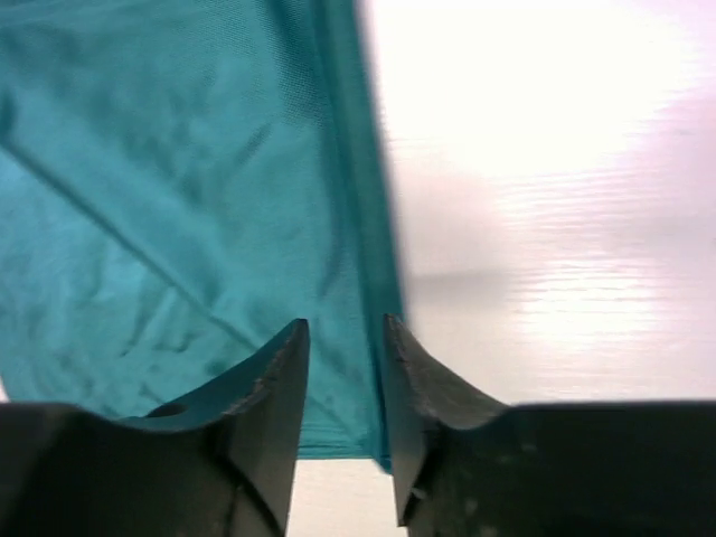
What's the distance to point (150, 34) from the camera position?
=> about 18.8 cm
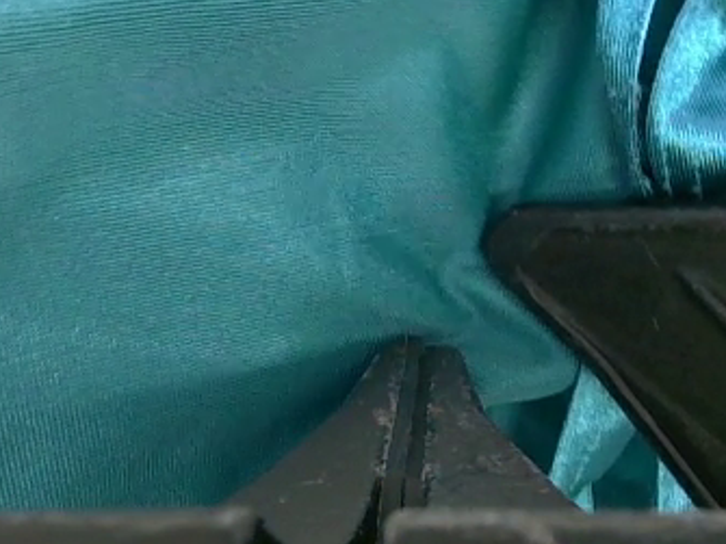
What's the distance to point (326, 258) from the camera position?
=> about 13.3 cm
